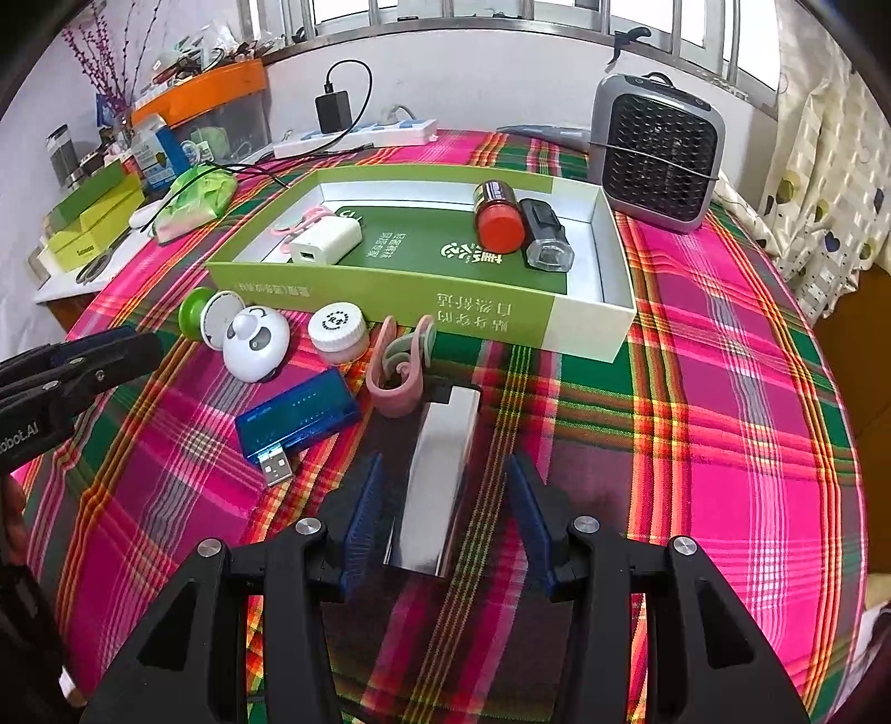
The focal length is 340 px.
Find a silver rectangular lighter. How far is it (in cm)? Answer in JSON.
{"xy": [422, 536], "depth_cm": 10.4}
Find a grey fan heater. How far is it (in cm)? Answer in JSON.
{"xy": [657, 139], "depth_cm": 18.1}
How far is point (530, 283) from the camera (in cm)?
18.8
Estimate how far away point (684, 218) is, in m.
0.216
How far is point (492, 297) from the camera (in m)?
0.141
